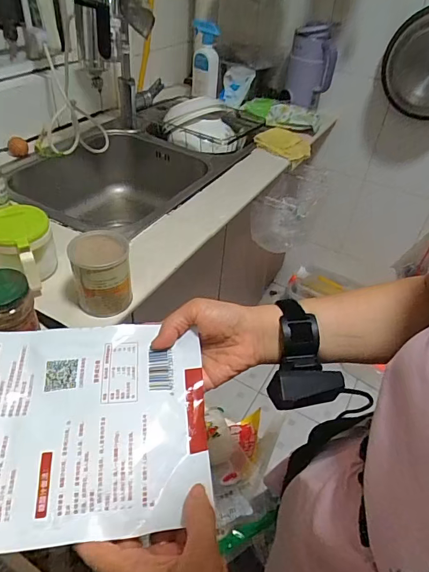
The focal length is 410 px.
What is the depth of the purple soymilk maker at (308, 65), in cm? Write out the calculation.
Edges: (321, 22), (303, 107)
True size ≈ 27.3 cm
Size in pixels = √((321 − 303)² + (107 − 22)²) = 87 px
Distance = focal length × true size / size in pixels = 410 × 27.3 / 87 = 128.7 cm
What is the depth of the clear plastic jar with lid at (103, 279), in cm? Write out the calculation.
Edges: (100, 230), (100, 318)
True size ≈ 13.3 cm
Size in pixels = 318 − 230 = 88 px
Distance = focal length × true size / size in pixels = 410 × 13.3 / 88 = 62.0 cm
